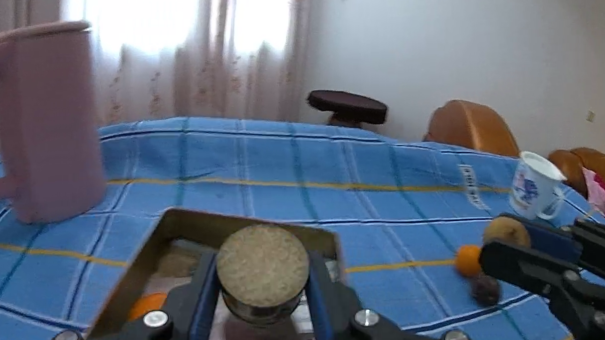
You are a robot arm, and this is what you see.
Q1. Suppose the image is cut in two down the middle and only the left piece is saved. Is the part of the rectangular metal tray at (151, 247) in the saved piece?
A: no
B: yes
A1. B

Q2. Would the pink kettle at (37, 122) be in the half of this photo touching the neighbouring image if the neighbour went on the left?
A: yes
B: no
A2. A

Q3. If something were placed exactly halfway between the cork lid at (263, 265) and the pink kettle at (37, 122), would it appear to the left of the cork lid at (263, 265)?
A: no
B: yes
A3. B

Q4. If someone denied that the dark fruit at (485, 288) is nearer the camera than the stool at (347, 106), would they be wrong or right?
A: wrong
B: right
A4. A

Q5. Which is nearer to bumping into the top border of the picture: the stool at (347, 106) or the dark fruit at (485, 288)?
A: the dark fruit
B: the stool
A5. B

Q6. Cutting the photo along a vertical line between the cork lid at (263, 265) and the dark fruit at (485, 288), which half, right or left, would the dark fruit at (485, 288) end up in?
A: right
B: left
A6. A

